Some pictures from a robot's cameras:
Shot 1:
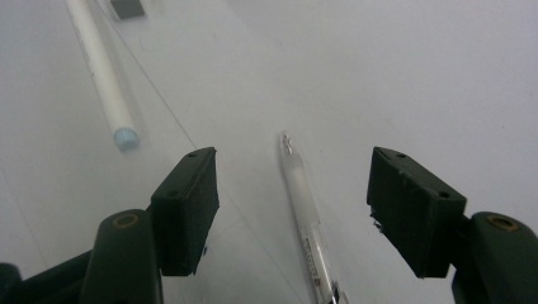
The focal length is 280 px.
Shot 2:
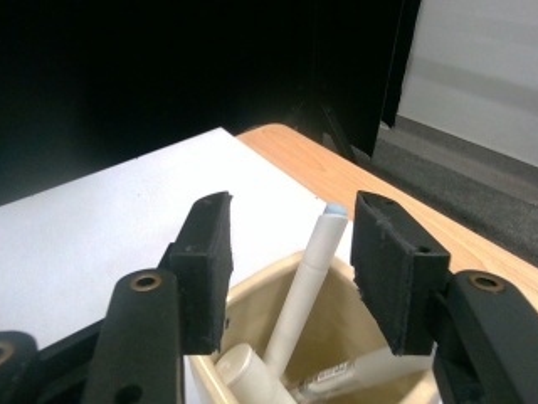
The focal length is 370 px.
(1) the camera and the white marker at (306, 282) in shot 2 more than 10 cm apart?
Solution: Yes.
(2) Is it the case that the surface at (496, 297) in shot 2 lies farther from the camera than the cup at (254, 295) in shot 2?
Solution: No.
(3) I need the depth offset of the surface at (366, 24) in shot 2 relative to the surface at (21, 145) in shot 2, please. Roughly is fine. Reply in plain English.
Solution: Behind the surface at (21, 145) in shot 2, at a greater camera distance, sits the surface at (366, 24) in shot 2, by 29 cm.
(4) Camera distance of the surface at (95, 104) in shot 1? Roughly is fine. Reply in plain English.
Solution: Looking through the camera, the surface at (95, 104) in shot 1 is about 17 cm away.
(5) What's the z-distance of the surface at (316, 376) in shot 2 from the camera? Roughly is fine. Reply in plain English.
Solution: The distance from the camera to the surface at (316, 376) in shot 2 is 17 cm.
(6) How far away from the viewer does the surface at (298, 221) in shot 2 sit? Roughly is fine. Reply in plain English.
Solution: In camera coordinates, the surface at (298, 221) in shot 2 has a depth of 35 cm.
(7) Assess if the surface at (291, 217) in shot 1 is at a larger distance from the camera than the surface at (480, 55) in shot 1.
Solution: No.
